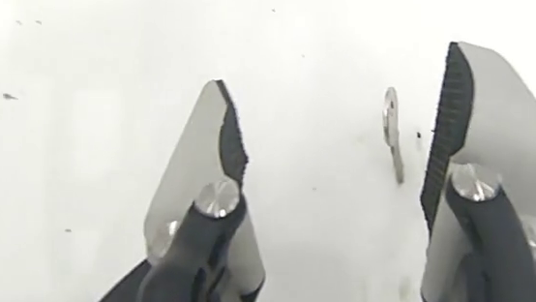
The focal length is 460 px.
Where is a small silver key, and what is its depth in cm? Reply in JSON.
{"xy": [391, 132], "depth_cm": 15.6}
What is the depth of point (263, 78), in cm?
16.2
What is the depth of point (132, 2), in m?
0.173
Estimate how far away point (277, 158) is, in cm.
15.3
